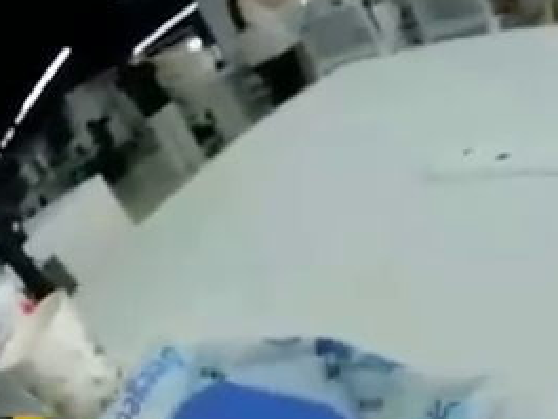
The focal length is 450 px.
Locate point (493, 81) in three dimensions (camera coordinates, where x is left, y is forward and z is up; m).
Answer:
(-0.241, 0.476, 0.167)

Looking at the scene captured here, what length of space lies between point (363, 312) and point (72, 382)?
0.177m

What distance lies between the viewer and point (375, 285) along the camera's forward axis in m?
0.242

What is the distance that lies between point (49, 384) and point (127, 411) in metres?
0.053

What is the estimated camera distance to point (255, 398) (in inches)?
7.59

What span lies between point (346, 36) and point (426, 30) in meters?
0.504

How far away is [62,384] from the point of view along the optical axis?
23.1 cm

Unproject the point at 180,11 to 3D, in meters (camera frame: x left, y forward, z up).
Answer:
(1.057, 4.181, 2.061)

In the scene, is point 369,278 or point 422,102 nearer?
point 369,278

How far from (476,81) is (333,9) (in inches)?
87.54

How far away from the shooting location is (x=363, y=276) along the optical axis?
0.254 meters

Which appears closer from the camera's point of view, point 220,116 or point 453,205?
point 453,205

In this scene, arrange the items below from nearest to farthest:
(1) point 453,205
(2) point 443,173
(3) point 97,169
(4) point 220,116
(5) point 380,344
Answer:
(5) point 380,344
(1) point 453,205
(2) point 443,173
(4) point 220,116
(3) point 97,169

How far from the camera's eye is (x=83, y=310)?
0.481 meters

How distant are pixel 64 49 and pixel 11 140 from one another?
1.075m

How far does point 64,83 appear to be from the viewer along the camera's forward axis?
4303mm

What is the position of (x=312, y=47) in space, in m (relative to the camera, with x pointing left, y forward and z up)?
(-0.165, 2.642, 1.016)

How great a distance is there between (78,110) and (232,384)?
484.4 centimetres

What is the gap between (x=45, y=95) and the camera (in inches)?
168.09

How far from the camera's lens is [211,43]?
423.3 centimetres

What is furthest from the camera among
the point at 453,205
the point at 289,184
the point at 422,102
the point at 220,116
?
the point at 220,116

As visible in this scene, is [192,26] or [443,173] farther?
[192,26]

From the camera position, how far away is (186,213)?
22.07 inches
